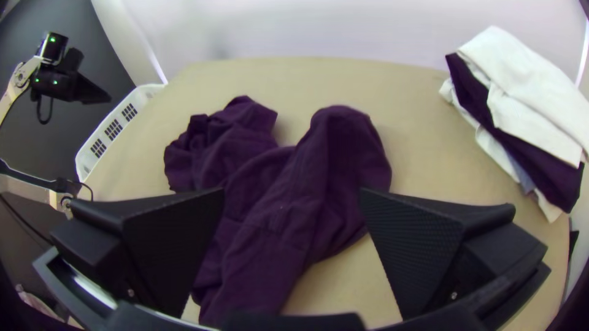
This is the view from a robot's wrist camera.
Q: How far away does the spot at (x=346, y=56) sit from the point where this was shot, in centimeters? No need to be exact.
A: 57 cm.
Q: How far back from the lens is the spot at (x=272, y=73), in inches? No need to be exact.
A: 21 in.
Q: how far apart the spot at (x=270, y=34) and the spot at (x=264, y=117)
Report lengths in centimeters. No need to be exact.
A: 43 cm.
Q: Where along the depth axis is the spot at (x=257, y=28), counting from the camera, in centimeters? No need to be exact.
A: 63 cm.
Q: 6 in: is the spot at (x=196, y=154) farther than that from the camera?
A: Yes.
